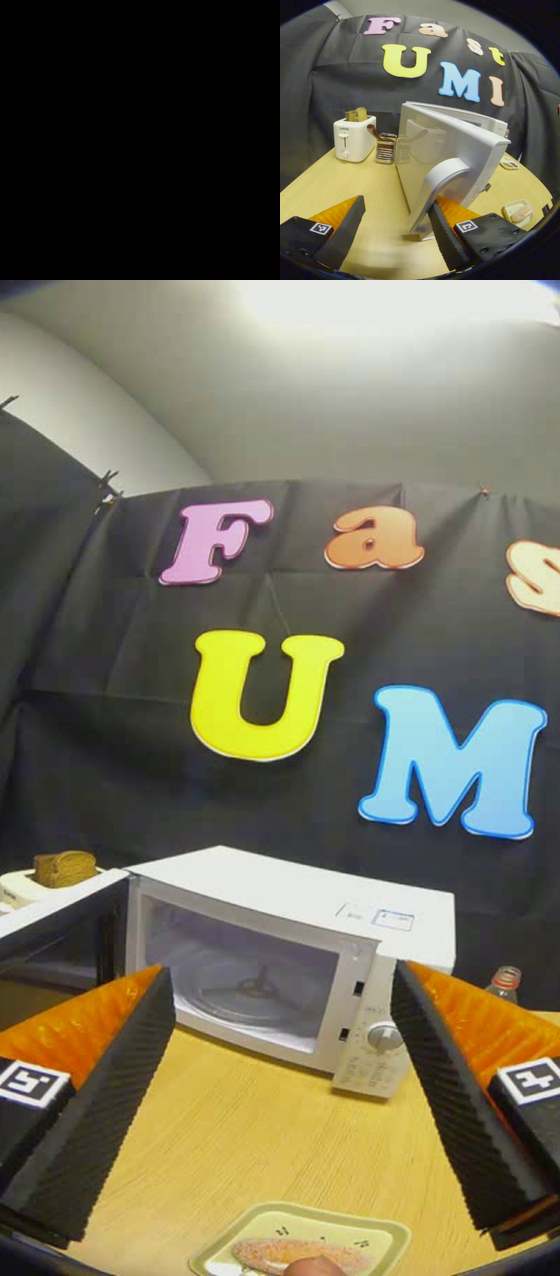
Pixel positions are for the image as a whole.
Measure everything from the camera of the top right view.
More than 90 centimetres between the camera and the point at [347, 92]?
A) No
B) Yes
A
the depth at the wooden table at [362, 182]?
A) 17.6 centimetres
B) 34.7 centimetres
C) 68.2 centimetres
B
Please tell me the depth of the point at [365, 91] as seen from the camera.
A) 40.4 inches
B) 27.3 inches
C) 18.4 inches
B
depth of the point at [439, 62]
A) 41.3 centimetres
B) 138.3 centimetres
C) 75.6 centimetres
C
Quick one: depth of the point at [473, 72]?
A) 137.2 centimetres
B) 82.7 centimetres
B
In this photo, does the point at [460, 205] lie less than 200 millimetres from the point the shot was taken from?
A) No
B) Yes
B
